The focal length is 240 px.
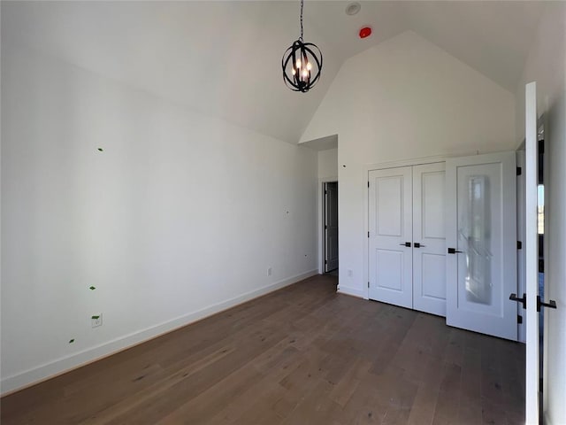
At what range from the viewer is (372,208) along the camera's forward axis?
403cm

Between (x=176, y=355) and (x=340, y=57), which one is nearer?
(x=176, y=355)

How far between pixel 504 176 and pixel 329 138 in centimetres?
281

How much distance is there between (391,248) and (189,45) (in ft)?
12.9

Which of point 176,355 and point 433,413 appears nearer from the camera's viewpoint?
point 433,413

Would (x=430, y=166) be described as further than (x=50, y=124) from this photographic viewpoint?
Yes

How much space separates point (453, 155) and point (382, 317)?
8.19ft

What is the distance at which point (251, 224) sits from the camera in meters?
4.20

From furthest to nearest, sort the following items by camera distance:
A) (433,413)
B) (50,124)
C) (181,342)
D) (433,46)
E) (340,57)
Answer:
(340,57)
(433,46)
(181,342)
(50,124)
(433,413)

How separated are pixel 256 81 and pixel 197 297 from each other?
330cm

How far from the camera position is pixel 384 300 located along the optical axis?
3.91 metres

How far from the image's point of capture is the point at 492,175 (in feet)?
9.43

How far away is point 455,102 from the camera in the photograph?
3287 mm

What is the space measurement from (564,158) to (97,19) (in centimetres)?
369

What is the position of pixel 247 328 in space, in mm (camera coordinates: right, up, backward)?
(-473, -1524, -3123)

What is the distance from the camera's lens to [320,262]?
5.76 m

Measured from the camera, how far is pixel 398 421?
5.63 feet

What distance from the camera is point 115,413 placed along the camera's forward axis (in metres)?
1.81

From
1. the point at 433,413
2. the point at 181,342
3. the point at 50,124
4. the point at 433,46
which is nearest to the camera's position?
the point at 433,413

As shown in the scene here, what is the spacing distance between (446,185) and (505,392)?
88.5 inches

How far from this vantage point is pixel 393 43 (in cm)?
378

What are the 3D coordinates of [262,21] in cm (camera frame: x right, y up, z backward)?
(-26, 236, -293)

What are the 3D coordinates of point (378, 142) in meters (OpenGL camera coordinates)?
(1.59, 1.18, -3.97)
